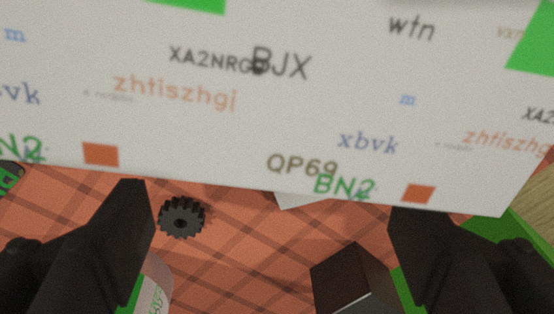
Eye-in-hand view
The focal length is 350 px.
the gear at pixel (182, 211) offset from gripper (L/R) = 4.2cm left.
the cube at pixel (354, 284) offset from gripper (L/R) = 4.0cm right.
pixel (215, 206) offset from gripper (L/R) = 2.8cm left.
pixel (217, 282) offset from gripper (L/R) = 3.2cm left.
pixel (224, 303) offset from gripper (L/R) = 3.0cm left.
